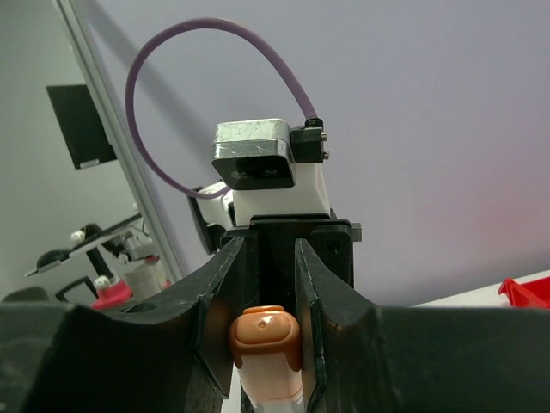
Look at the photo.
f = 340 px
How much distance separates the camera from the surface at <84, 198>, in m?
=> ~2.28 m
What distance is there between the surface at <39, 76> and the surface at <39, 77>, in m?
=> ~0.01 m
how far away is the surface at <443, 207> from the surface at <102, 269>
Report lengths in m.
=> ~1.36 m
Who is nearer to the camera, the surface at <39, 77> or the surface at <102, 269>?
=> The surface at <102, 269>
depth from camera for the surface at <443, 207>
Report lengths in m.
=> ~0.75 m
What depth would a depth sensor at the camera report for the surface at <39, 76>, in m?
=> ~2.14 m
